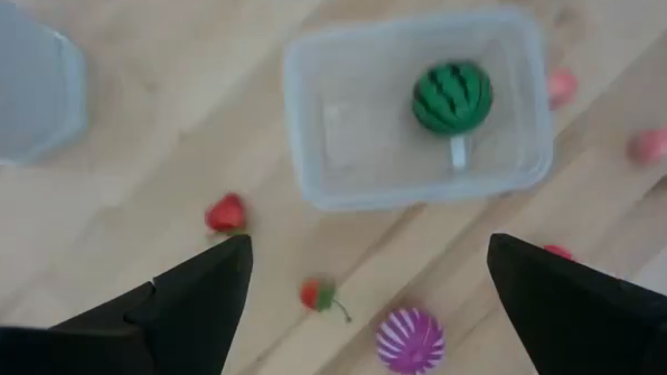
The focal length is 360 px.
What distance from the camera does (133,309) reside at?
6.3 centimetres

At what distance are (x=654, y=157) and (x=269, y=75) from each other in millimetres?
340

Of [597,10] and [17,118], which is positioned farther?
[597,10]

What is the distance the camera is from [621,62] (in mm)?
319

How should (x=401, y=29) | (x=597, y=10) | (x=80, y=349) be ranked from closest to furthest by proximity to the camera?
(x=80, y=349), (x=401, y=29), (x=597, y=10)

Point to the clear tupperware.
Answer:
(366,131)

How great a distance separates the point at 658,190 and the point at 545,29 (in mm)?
179

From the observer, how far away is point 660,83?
31.8 cm

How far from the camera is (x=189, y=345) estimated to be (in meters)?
0.072

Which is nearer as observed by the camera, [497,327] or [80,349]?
[80,349]

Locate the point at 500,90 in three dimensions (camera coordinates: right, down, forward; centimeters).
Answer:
(15.1, -8.8, 32.2)

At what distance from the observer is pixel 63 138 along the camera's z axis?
1.023 ft

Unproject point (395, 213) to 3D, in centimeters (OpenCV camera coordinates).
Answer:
(5.6, 2.3, 32.5)

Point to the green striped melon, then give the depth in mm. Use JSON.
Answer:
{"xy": [453, 95], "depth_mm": 268}

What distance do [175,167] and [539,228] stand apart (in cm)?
33.4

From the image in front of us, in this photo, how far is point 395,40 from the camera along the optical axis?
0.836 feet

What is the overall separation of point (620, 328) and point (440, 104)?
228 millimetres

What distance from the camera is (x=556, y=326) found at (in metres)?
0.077

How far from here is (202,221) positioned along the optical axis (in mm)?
329
